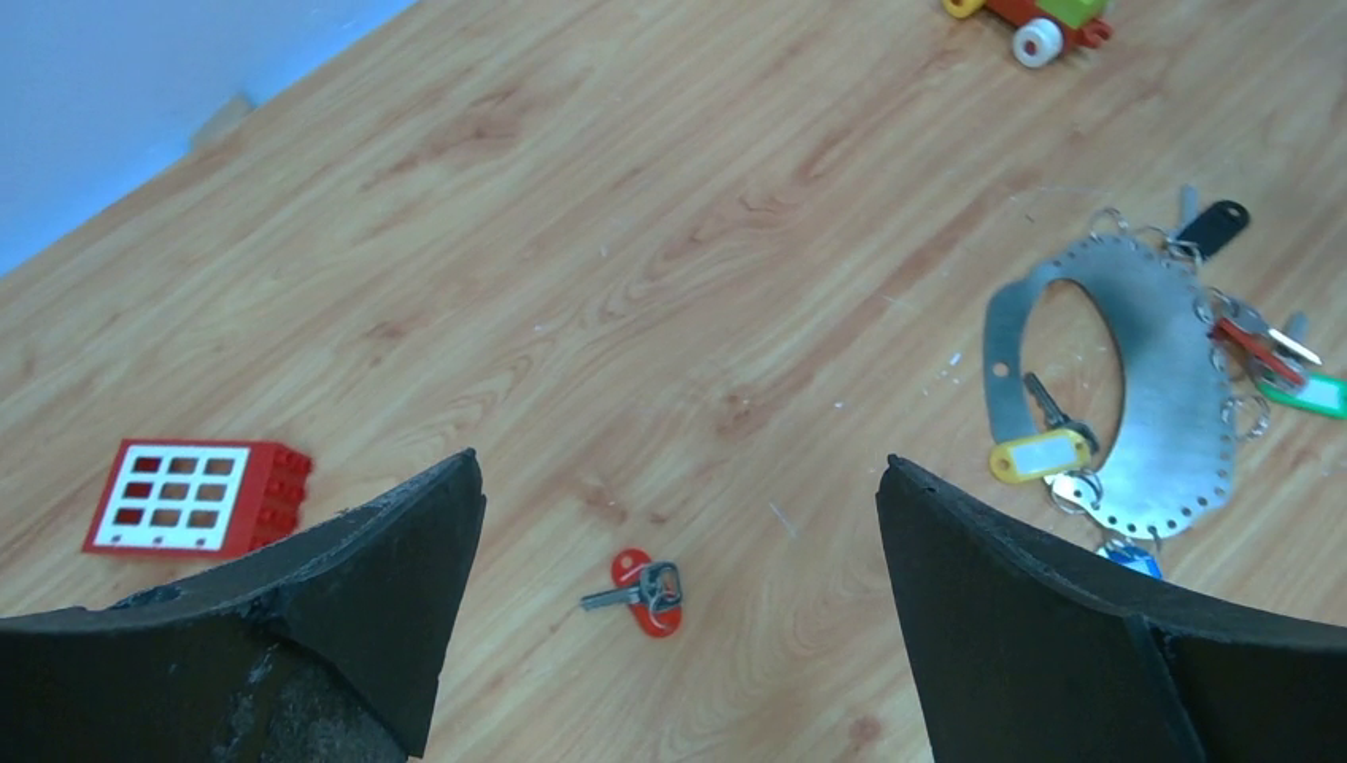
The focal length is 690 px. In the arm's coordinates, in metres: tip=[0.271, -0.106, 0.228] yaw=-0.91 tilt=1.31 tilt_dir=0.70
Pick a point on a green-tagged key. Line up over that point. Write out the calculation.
Green-tagged key: pixel (1306, 398)
Where the gripper would land: (744, 597)
Error right in the picture ≈ 0.289 m
Error up in the picture ≈ 0.093 m
Picture right, in the arm's axes = (cos(yaw), sin(yaw)) = (cos(-0.91), sin(-0.91)) = (0.614, -0.790)
Picture up, in the arm's axes = (-sin(yaw), cos(yaw)) = (0.790, 0.614)
Move = error right × picture right + error up × picture up = 0.289 × (0.614, -0.790) + 0.093 × (0.790, 0.614) = (0.251, -0.171) m
Goal = tip + move = (0.271, -0.106) + (0.251, -0.171) = (0.522, -0.277) m
Length of the move = √(0.251² + (-0.171)²) = 0.304 m
Lined up before the move (within 0.02 m)? 0.304 ≥ 0.02, so no
